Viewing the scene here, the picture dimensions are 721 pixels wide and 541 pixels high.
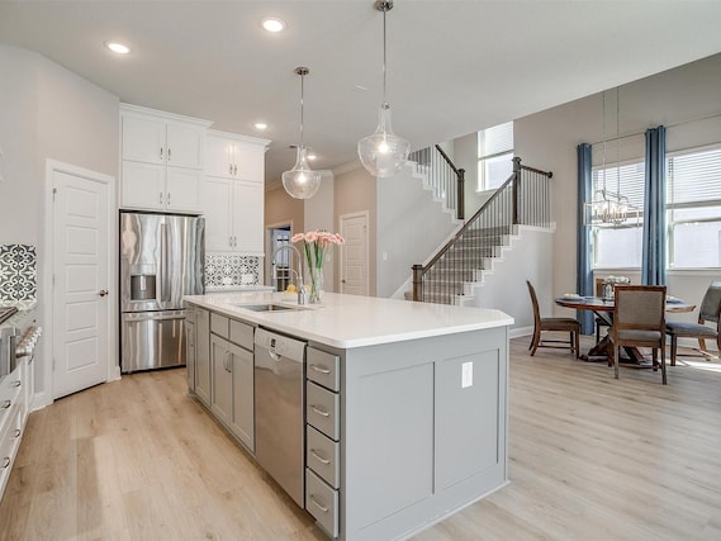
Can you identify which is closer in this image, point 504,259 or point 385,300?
point 385,300

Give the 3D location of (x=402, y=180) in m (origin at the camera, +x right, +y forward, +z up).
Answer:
(0.73, 7.20, 1.57)

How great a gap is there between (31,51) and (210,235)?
2552 millimetres

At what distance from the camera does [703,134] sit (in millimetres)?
5667

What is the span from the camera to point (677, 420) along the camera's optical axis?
3152 mm

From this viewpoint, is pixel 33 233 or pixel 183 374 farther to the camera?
pixel 183 374

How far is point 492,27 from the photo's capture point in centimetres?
312

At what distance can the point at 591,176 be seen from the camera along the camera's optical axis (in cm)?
685

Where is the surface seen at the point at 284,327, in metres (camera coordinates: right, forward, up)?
(-0.37, 2.00, -0.27)

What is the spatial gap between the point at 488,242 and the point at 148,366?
5422 millimetres

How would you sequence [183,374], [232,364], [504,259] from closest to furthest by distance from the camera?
[232,364] → [183,374] → [504,259]

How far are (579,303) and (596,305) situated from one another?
0.27 meters

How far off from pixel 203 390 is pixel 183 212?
2.51 meters

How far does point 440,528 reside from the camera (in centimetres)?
187

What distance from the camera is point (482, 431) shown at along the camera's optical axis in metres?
2.13

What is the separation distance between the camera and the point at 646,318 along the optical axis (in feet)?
13.8

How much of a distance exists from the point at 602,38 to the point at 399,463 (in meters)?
3.51

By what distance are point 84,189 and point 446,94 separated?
3.73 m

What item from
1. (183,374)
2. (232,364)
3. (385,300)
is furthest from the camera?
(183,374)

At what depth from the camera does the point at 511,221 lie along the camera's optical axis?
7277 millimetres

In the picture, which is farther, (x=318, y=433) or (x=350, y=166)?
(x=350, y=166)

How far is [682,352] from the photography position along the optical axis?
559 cm

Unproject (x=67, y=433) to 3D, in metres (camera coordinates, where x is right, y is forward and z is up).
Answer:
(-2.07, 2.95, -1.16)
